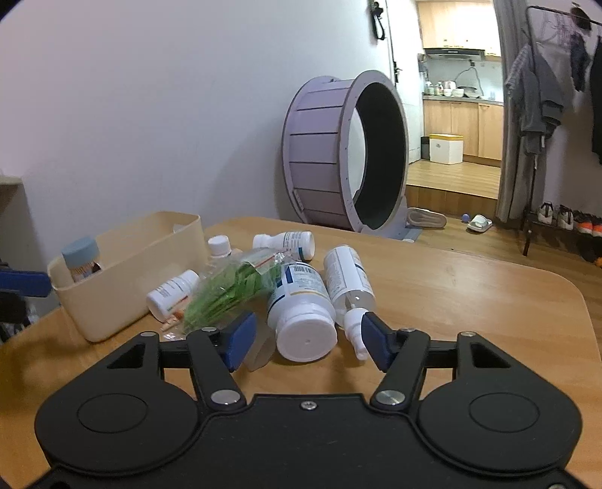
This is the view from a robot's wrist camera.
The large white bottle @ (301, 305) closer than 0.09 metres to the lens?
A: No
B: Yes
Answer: A: No
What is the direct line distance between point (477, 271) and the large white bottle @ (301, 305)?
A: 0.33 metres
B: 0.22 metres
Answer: B: 0.22 metres
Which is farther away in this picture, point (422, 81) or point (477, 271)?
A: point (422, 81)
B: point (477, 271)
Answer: A: point (422, 81)
